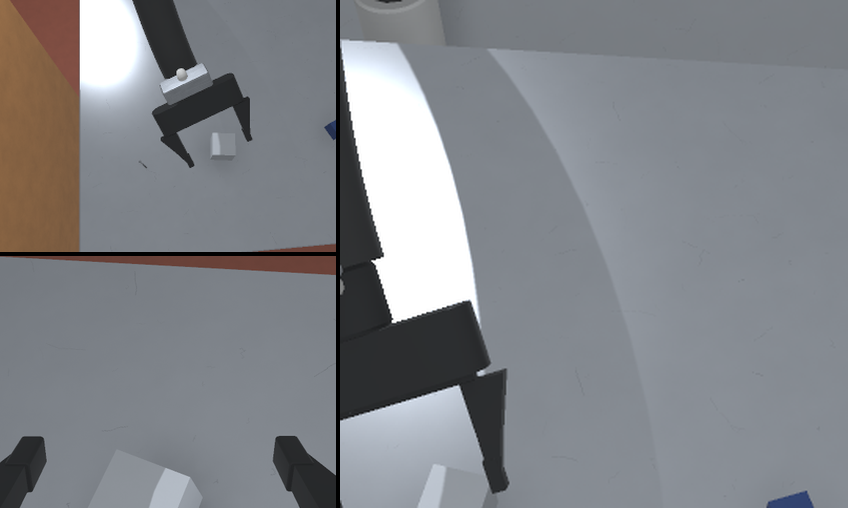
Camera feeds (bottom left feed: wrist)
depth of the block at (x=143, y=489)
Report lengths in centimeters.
Around 20.7 cm.
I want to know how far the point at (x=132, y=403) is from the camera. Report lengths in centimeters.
Maybe 28.5 cm.
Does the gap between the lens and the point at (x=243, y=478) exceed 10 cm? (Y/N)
Y
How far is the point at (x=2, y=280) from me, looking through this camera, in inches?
Its depth is about 15.0 in.
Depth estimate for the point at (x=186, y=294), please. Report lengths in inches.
Somewhere near 12.7 in.
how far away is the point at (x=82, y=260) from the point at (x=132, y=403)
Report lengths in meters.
About 1.627 m.
